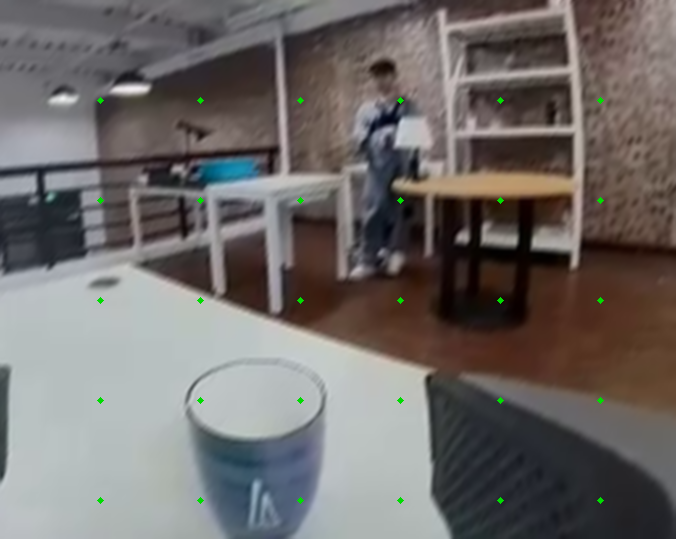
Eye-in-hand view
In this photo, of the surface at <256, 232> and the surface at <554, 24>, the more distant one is the surface at <256, 232>.
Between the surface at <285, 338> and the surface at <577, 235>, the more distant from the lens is the surface at <577, 235>.
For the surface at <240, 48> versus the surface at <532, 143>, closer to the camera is the surface at <532, 143>.
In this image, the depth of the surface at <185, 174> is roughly 3.2 meters.
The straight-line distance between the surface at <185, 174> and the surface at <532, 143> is 3.2 meters.
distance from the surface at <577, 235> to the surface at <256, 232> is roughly 3.2 meters
